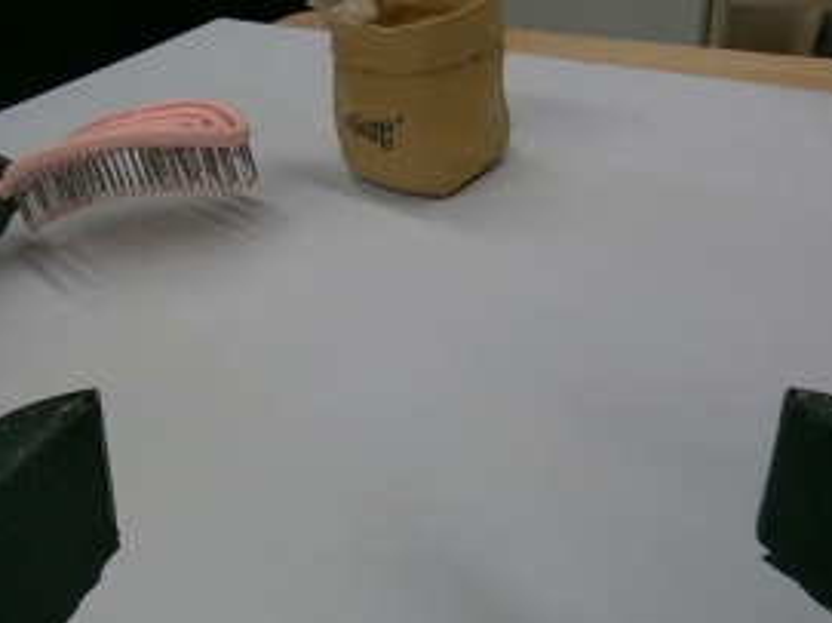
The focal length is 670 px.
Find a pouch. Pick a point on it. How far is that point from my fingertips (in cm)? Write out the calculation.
Where the fingertips would meet: pixel (425, 419), depth ≈ 11.2 cm
Pouch: pixel (419, 96), depth ≈ 27.7 cm
Ahead = object depth - fingertip depth = 27.7 - 11.2 = 16.5 cm
Right of the fingertips ≈ 1.1 cm
Down from the fingertips ≈ -12.2 cm
Straight-line distance = √(ahead² + right² + down²) = √(16.5² + 1.1² + (-12.2)²) = 20.5 cm
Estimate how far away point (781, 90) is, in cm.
33.3
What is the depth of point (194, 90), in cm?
49.4
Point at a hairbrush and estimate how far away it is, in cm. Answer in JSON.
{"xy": [127, 158], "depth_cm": 30.5}
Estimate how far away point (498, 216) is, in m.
0.29
